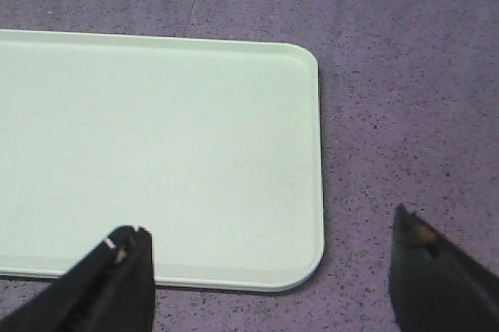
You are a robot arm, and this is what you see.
> How far in front of the end effector tip, along its axis, is the tray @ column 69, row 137? Use centimeters. Return JSON.
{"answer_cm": 28.5}
> Tell me whether the tray is left or right of the end effector. Return JSON.
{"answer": "left"}
